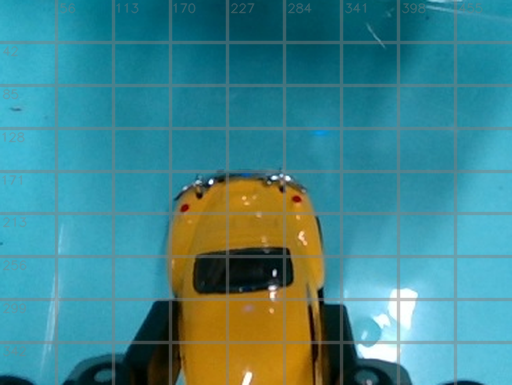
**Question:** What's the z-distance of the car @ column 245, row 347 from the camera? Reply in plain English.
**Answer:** Roughly 13.3 centimetres.

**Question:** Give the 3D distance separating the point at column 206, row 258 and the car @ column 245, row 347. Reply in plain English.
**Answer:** Roughly 2.3 centimetres in a straight line.

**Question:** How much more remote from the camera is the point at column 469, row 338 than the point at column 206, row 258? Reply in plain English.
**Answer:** The point at column 469, row 338 is farther by 4.0 centimetres.

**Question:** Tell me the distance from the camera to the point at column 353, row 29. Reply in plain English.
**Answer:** Depth: 16.7 centimetres.

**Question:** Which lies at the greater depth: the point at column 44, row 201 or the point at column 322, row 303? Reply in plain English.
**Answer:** The point at column 44, row 201 is farther.

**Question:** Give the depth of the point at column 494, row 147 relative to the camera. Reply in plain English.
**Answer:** I'd say 16.7 centimetres.

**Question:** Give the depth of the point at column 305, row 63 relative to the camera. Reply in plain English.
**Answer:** Its depth is about 17.1 centimetres.

